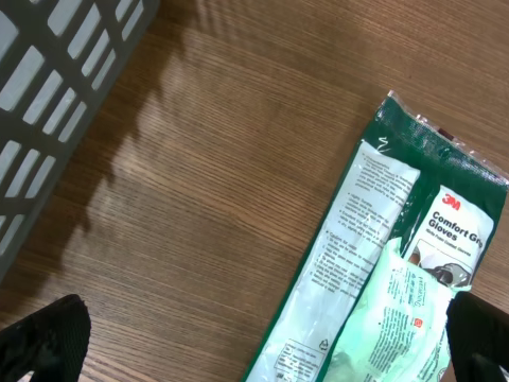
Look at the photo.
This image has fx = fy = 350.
Using a depth slice that isolates whichever of the packet at (408, 171) and the grid at (29, 56) is nearer, would the slice contain the grid at (29, 56)? Yes
Which way should the grid at (29, 56) be pushed to move it toward the middle of the photo, left or right? Right
Which way does the packet at (408, 171) travel if it's shoved outward, away from the photo's middle, left or right? Right
Would telling the robot to swing its gripper leftward in the camera frame send it away from it or toward it, with respect to the packet at (408, 171)? Away from it
Suppose the gripper grabbed at its current spot and missed the grid at (29, 56); from the camera's view, was the miss to the right or left of the grid at (29, 56)? Right
If a lamp at the camera lit two equally pale objects, which would get more light, the grid at (29, 56) or the packet at (408, 171)? The grid
